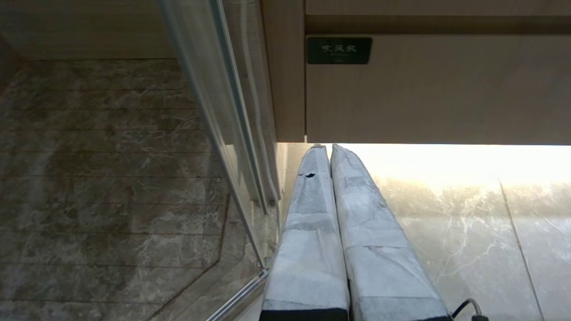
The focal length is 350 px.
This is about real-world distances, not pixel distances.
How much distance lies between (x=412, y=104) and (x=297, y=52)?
223mm

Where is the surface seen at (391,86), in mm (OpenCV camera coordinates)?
(171, -120, 571)

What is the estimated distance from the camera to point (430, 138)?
67.3 cm

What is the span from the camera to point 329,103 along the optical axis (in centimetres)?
60.9

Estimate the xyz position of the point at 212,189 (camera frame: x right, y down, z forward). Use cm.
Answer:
(-17.4, 6.9, 84.5)

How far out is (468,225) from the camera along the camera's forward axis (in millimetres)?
768

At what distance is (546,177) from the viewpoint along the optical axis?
0.820 m

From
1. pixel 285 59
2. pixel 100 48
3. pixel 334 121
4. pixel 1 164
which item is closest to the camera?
pixel 285 59

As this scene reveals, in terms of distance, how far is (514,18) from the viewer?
46.7 cm

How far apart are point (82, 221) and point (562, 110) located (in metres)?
0.988

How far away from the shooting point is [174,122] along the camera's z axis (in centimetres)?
96.8

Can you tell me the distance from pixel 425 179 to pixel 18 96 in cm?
114.6

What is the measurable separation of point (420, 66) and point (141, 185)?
66.7cm

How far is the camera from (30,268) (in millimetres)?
744

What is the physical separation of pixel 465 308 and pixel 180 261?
587 mm

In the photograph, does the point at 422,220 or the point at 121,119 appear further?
the point at 121,119

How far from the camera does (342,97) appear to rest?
1.954 ft

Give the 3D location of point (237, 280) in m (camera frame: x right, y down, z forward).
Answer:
(-0.097, 0.243, 0.711)

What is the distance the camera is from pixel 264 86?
20.65 inches

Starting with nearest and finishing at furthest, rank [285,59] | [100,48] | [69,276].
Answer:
[285,59] → [69,276] → [100,48]

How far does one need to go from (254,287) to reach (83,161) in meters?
0.548

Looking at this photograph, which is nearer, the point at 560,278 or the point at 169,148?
the point at 560,278
